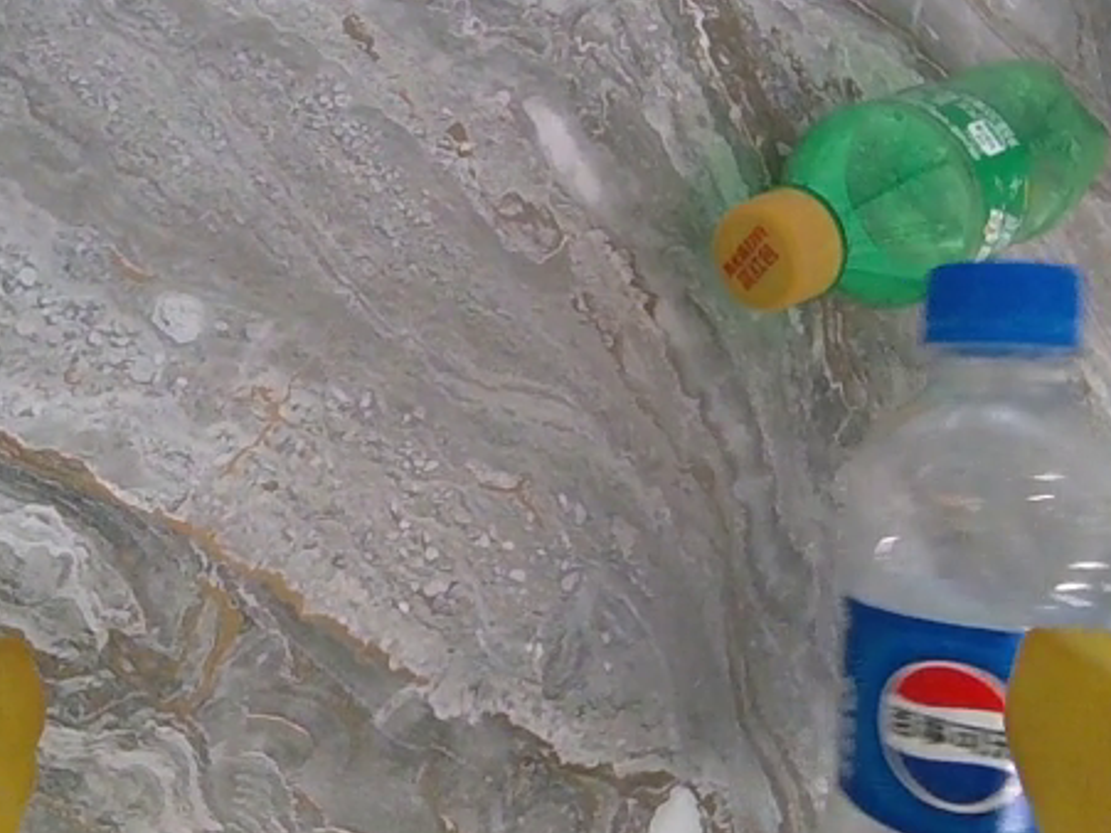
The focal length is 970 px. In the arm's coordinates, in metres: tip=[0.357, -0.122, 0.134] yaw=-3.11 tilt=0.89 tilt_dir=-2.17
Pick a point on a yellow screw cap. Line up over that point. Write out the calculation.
Yellow screw cap: at (779, 242)
Spot straight below the gripper: (164, 621)
Error right in the picture ≈ 0.132 m
Error up in the picture ≈ 0.089 m
Picture right, in the arm's axes = (cos(yaw), sin(yaw)) = (cos(-3.11), sin(-3.11)) = (-1.000, -0.032)
Picture up, in the arm's axes = (-sin(yaw), cos(yaw)) = (0.032, -1.000)
Move = error right × picture right + error up × picture up = 0.132 × (-1.000, -0.032) + 0.089 × (0.032, -1.000) = (-0.129, -0.093) m
Goal = tip + move = (0.357, -0.122) + (-0.129, -0.093) = (0.228, -0.215) m
Length of the move = √((-0.129)² + (-0.093)²) = 0.159 m
Lined up before moving (within 0.02 m)? 0.159 ≥ 0.02, so no
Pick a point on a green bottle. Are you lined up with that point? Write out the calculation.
Green bottle: at (927, 176)
Spot straight below the gripper: (164, 621)
Error right in the picture ≈ 0.176 m
Error up in the picture ≈ 0.112 m
Picture right, in the arm's axes = (cos(yaw), sin(yaw)) = (cos(-3.11), sin(-3.11)) = (-1.000, -0.032)
Picture up, in the arm's axes = (-sin(yaw), cos(yaw)) = (0.032, -1.000)
Move = error right × picture right + error up × picture up = 0.176 × (-1.000, -0.032) + 0.112 × (0.032, -1.000) = (-0.172, -0.118) m
Goal = tip + move = (0.357, -0.122) + (-0.172, -0.118) = (0.185, -0.240) m
Length of the move = √((-0.172)² + (-0.118)²) = 0.209 m
Lined up (within 0.02 m)? 0.209 ≥ 0.02, so no
